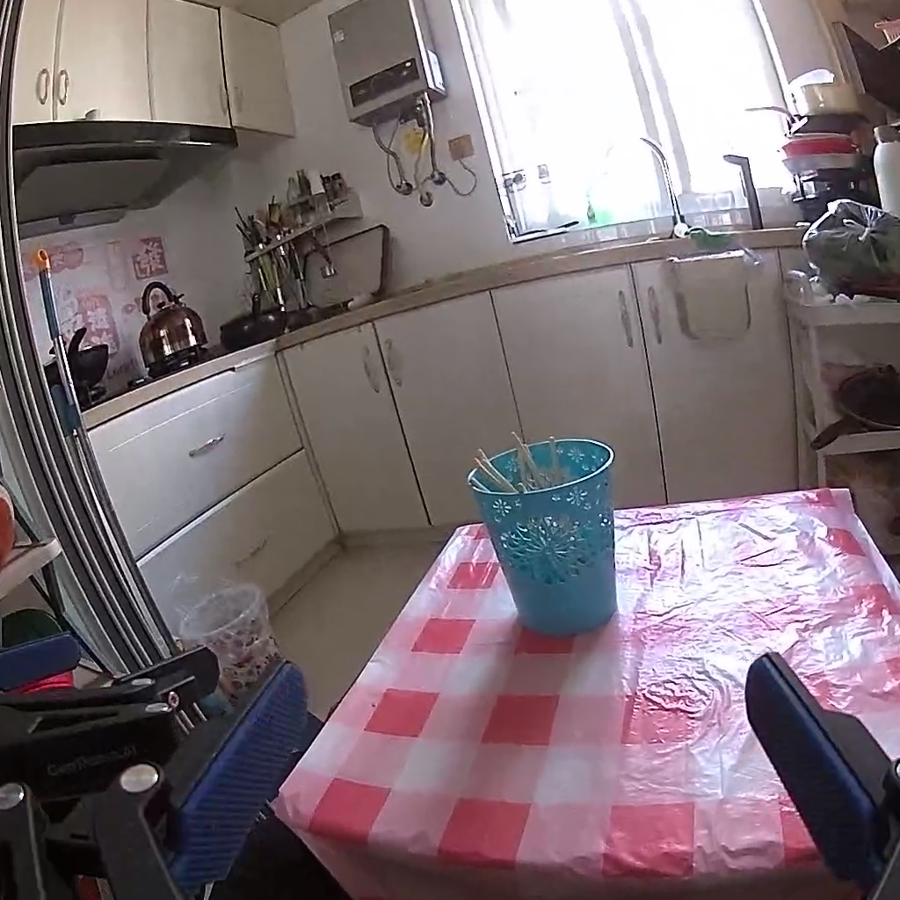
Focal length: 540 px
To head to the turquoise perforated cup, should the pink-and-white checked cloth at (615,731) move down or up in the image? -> up
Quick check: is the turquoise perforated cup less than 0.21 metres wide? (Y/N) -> Y
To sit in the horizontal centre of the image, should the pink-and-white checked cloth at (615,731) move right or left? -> left
